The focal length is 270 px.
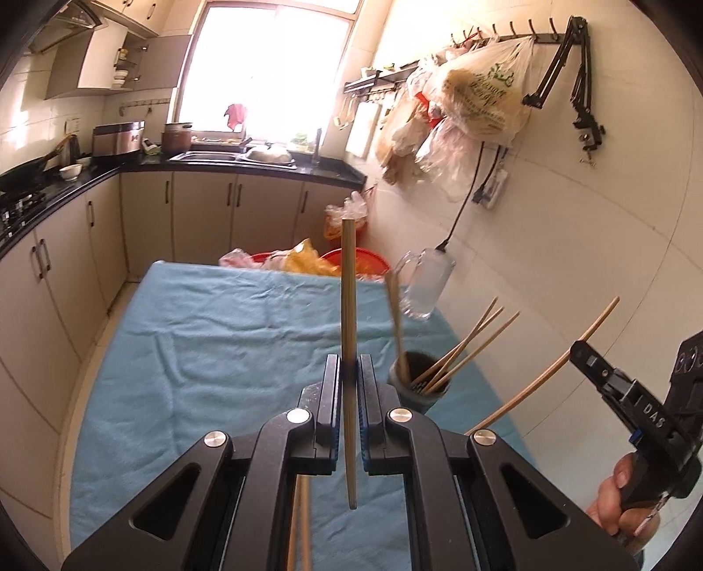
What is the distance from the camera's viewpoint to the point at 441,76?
0.474 meters

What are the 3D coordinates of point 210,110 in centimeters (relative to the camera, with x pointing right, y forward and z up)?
(-99.0, 141.1, 129.5)

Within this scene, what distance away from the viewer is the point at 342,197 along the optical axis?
147.2 centimetres

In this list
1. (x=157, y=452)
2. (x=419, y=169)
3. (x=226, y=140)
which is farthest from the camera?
(x=226, y=140)

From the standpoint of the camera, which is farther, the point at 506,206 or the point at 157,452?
the point at 506,206

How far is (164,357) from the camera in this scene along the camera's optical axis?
335 millimetres

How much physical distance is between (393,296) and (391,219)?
2.966 feet

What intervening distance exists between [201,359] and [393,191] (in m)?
1.049

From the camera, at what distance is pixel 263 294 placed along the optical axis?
535 mm

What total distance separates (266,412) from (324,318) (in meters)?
0.238

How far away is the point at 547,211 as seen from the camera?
47.3 centimetres

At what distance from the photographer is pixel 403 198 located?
1.065 metres

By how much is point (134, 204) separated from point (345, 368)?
5.404 feet

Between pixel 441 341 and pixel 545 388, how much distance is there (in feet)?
0.911

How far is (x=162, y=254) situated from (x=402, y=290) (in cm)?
143.6

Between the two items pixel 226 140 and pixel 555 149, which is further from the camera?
pixel 226 140

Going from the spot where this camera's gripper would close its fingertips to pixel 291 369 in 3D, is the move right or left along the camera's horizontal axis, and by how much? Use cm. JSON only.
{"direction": "left", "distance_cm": 8.9}

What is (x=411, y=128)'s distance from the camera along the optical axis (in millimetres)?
857

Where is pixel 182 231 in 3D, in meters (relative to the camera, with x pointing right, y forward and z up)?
(-0.954, 1.307, 0.350)

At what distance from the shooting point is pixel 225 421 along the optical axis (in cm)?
29.5

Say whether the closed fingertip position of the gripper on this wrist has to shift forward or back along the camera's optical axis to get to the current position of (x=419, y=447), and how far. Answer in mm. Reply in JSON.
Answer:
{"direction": "back", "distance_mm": 67}

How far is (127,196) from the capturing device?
106.1 cm

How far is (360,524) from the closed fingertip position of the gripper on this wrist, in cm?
25.3

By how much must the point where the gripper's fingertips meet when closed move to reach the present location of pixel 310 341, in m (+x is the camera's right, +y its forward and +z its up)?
(-0.067, 0.334, -0.051)

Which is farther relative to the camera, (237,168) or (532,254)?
(237,168)

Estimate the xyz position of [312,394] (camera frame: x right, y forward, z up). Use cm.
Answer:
(-1.3, 9.3, -3.7)

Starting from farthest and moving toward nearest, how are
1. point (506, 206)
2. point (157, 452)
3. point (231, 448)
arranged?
point (506, 206), point (157, 452), point (231, 448)
